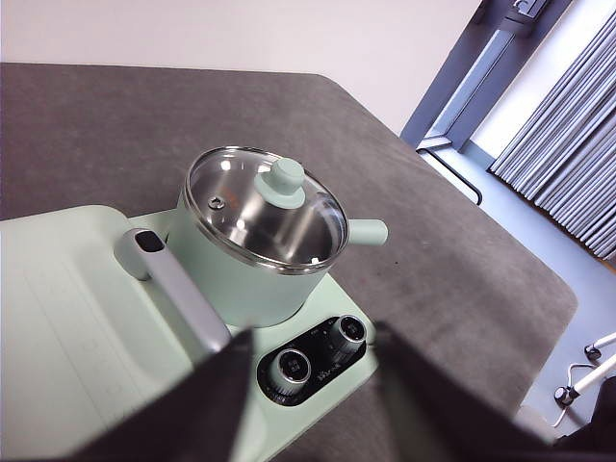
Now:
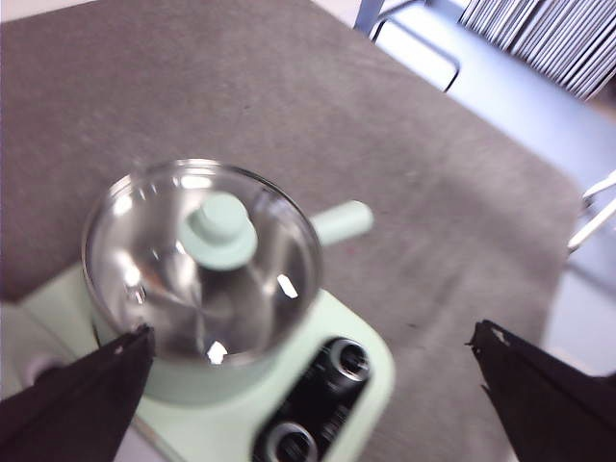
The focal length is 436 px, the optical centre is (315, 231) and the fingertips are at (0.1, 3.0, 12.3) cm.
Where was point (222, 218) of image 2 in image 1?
[288, 171]
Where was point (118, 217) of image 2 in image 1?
[214, 165]
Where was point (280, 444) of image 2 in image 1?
[284, 355]
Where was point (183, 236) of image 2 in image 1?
[256, 183]
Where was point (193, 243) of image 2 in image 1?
[263, 186]
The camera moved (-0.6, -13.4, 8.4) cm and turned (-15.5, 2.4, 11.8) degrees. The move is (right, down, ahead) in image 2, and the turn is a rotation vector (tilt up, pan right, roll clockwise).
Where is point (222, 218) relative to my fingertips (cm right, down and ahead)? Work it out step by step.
Same point in image 1: (288, 171)
Lens distortion: small
With the camera's turn undone = (288, 171) rotated by (15.5, -2.4, -11.8) degrees = (241, 53)
Shift in y = 53 - 218 = -165 px
Pixels from centre = 53 - 231 = -178 px
Depth = (focal length * move down - pixels from centre * move ahead) / shift = (436 * (-13.4) - (-178) * 8.4) / (-165) = (-5842.4 - (-1495.2)) / (-165) = -4347.2 / (-165) = 26.3 cm
Right of the camera = (x - centre x) * depth / focal length = (222 - 315) * 26.3 / 436 = -5.6 cm
Down from the camera = (y - centre y) * depth / focal length = (218 - 231) * 26.3 / 436 = -0.8 cm
From the fingertips = (right, down, depth) - fingertips = (-5.6, -0.8, 26.3) - (0.1, 3.0, 12.3) = (-5.7, -3.8, 14.0) cm
Would the fingertips close on that exact spot? no
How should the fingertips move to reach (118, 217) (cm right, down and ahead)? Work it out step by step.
Same point in image 1: (214, 165)
Lens distortion: small
With the camera's turn undone = (214, 165) rotated by (15.5, -2.4, -11.8) degrees = (161, 62)
Shift in y = 62 - 217 = -155 px
Pixels from centre = 62 - 231 = -169 px
Depth = (focal length * move down - pixels from centre * move ahead) / shift = (436 * (-13.4) - (-169) * 8.4) / (-155) = (-5842.4 - (-1419.6)) / (-155) = -4422.8 / (-155) = 28.5 cm
Right of the camera = (x - centre x) * depth / focal length = (118 - 315) * 28.5 / 436 = -12.9 cm
Down from the camera = (y - centre y) * depth / focal length = (217 - 231) * 28.5 / 436 = -0.9 cm
From the fingertips = (right, down, depth) - fingertips = (-12.9, -0.9, 28.5) - (0.1, 3.0, 12.3) = (-13.0, -3.9, 16.2) cm
Would the fingertips close on that exact spot? no
